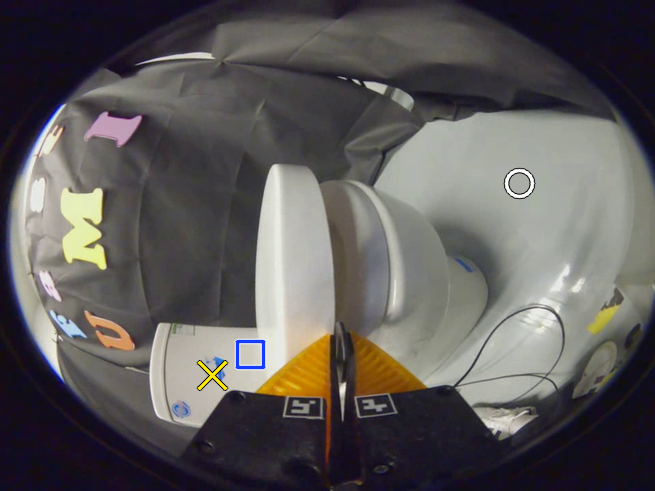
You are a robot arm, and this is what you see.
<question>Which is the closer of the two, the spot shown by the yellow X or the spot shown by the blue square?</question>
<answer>The spot shown by the yellow X</answer>
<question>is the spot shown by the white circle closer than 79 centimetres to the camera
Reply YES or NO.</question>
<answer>YES</answer>
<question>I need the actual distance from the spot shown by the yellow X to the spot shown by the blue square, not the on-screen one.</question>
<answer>Roughly 13.1 centimetres</answer>
